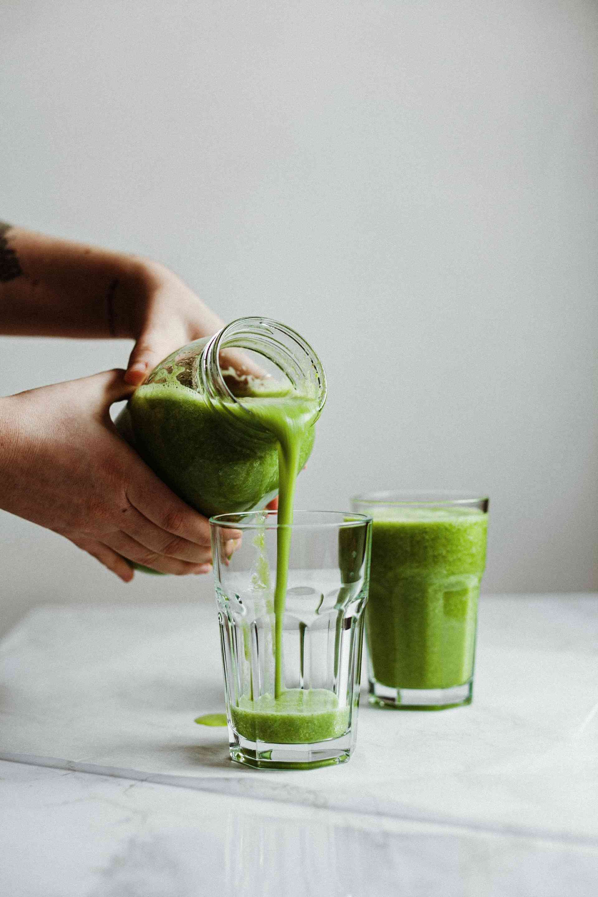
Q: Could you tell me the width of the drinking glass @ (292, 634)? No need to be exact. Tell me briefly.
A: Close to 78 mm.
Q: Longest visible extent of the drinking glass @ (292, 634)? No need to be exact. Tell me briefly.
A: Best guess, 140 mm.
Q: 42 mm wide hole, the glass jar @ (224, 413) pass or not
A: No
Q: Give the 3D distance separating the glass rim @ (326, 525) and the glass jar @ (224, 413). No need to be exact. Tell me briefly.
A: roughly 85 mm
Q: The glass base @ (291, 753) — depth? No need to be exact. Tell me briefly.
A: Looks like 692 mm.
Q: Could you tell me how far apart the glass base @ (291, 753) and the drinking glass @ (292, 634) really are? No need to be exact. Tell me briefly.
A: Roughly 64 mm in a straight line.
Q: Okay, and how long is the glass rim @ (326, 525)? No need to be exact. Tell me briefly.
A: Best guess, 91 mm.
